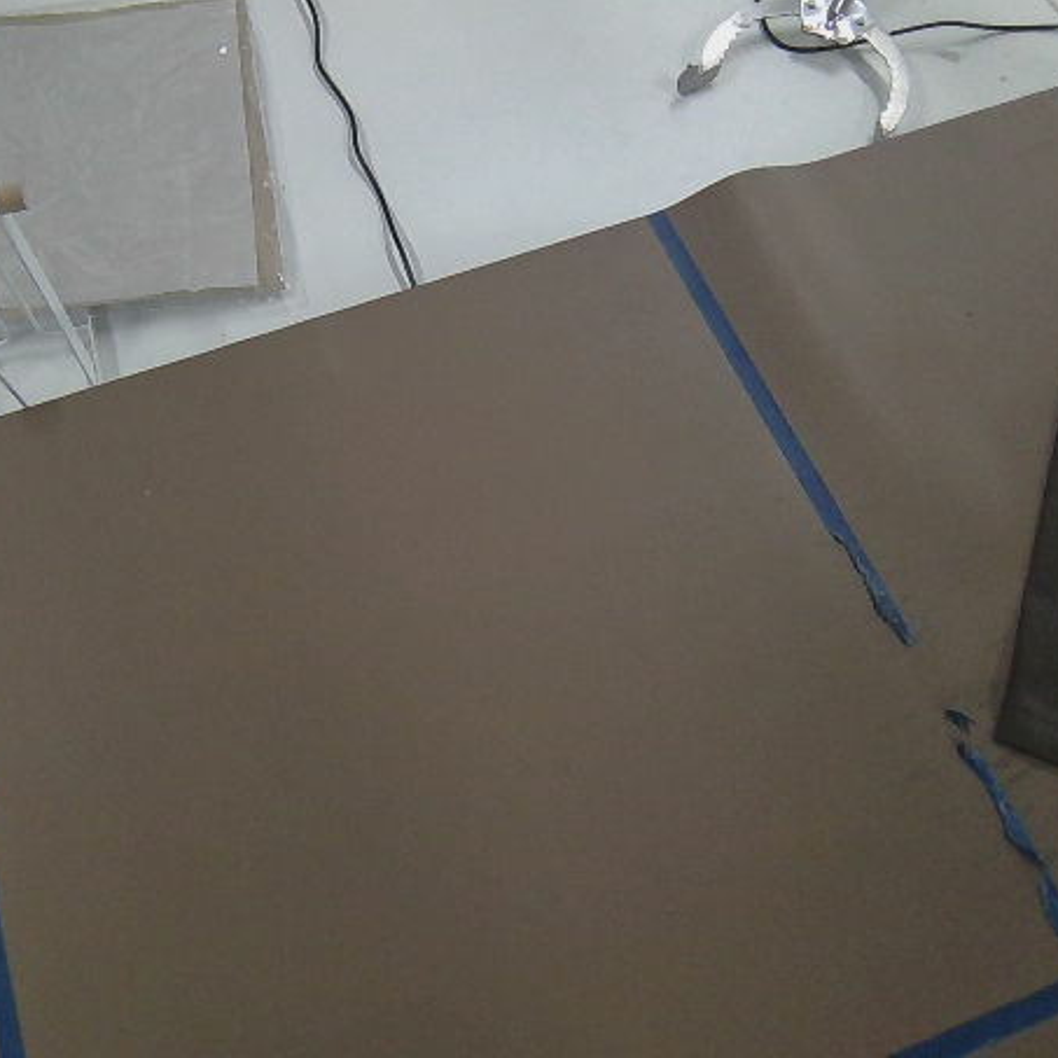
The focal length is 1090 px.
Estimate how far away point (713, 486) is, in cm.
51.4
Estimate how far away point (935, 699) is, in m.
0.47
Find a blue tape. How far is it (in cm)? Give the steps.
Position in the image: (694, 281)
Endpoints: (656, 216), (907, 643)
Size in the image = sqrt((907 - 656)^2 + (643 - 216)^2) = 495 px
Physical size: about 25.2 cm
Distance from the camera = focal length * physical size / size in the image = 1090 * 25.2 / 495 = 55.5 cm
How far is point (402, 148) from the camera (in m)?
0.74
